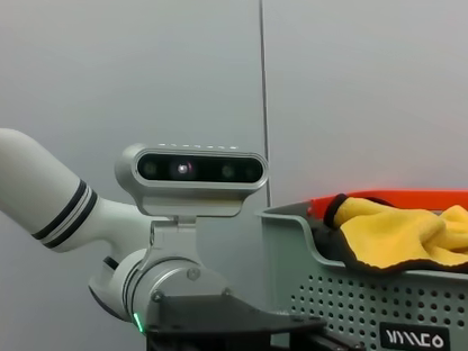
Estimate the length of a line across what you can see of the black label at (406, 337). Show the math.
True size ≈ 5.4 cm
Endpoints: (380, 335), (449, 341)
Apparent size = √((449 − 380)² + (341 − 335)²) = 69 px
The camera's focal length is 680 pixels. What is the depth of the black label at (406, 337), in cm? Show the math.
Depth = focal length × true size ÷ apparent size = 680 × 5.4 ÷ 69 = 53.2 cm
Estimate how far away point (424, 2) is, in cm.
74.5
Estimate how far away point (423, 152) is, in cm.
78.2
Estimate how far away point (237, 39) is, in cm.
72.3
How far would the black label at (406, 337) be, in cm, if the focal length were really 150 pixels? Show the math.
Depth = focal length × true size ÷ apparent size = 150 × 5.4 ÷ 69 = 11.7 cm
